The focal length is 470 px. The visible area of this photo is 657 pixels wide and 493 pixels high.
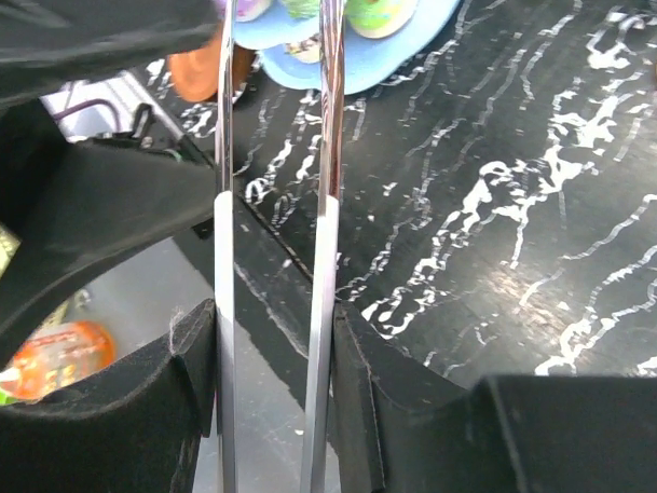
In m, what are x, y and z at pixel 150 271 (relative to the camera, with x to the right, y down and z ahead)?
(-0.265, 0.037, 0.680)

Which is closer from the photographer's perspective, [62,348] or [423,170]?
[423,170]

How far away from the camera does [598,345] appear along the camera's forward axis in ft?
1.23

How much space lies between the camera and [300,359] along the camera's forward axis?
21.17 inches

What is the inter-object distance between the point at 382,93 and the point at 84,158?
32.6cm

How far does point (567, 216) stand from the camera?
381 mm

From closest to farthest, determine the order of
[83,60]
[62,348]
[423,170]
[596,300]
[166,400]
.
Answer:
1. [166,400]
2. [83,60]
3. [596,300]
4. [423,170]
5. [62,348]

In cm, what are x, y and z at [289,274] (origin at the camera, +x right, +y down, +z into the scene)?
(-4.6, 3.2, 54.0)

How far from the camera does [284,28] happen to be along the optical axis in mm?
388

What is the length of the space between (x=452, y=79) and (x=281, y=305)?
0.30m

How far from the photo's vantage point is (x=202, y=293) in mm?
620

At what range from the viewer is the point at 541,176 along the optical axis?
1.279 feet

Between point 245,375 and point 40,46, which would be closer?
point 40,46

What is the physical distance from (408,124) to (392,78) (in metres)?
0.05

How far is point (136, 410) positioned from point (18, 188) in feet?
0.49

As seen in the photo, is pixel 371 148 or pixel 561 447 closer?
pixel 561 447

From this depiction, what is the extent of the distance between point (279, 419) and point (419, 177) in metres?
0.33

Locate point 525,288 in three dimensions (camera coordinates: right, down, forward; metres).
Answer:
(0.165, 0.035, 0.402)

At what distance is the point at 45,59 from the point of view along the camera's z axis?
98 millimetres

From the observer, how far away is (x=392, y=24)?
427 mm

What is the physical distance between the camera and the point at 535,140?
39.0cm

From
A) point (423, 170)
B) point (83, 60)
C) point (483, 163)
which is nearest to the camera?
point (83, 60)

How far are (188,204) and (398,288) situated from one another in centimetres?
31.0
